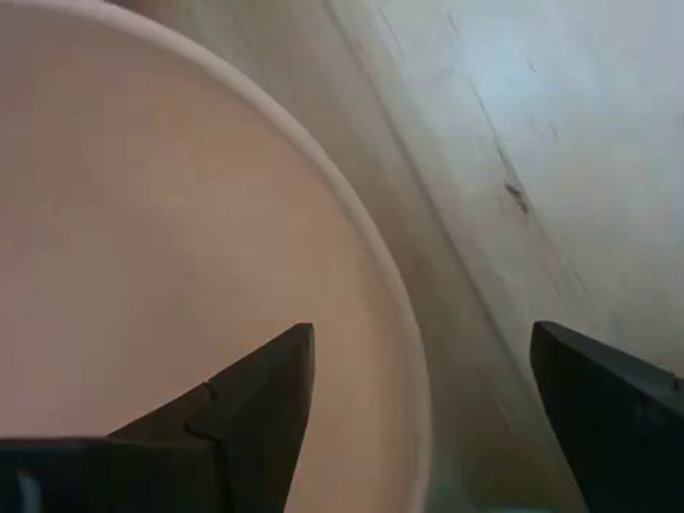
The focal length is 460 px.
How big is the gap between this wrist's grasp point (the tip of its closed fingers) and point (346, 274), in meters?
0.046

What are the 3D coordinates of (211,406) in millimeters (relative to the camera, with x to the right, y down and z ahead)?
(-19, 22, 68)

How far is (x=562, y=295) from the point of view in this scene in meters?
0.141

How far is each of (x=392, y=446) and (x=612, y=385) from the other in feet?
0.314

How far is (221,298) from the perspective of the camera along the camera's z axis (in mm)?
158

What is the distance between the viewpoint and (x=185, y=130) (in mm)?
149

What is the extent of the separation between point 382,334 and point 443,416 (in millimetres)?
36

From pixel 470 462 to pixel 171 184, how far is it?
0.447 feet

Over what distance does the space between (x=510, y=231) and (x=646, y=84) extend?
2.25 inches

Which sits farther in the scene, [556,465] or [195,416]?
[556,465]

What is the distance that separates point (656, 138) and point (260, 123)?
0.392ft

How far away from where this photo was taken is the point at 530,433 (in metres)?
0.150

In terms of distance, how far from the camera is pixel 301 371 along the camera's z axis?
0.092 m

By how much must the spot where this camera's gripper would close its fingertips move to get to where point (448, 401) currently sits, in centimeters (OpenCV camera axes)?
(1.6, 2.9, 4.5)

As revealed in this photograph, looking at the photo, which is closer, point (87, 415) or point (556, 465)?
point (556, 465)

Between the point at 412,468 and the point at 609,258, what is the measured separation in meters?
0.094

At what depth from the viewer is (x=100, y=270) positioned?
164mm

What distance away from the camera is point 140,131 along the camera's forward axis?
0.152 metres

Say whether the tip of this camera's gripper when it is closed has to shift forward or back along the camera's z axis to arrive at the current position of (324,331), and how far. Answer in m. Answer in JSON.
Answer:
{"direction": "forward", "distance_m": 0.045}

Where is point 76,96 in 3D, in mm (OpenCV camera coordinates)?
(-83, -50, 152)

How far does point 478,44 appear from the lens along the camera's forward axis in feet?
0.440

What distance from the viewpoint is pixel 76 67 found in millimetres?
150

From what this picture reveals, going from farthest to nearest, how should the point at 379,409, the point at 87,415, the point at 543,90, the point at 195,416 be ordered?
1. the point at 87,415
2. the point at 379,409
3. the point at 543,90
4. the point at 195,416

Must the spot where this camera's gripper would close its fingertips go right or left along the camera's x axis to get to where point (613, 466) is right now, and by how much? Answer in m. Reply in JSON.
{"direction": "right", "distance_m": 0.026}

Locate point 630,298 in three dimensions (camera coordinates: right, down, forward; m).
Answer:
(0.091, 0.013, 0.138)

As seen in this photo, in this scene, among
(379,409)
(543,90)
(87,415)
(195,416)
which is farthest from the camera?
(87,415)
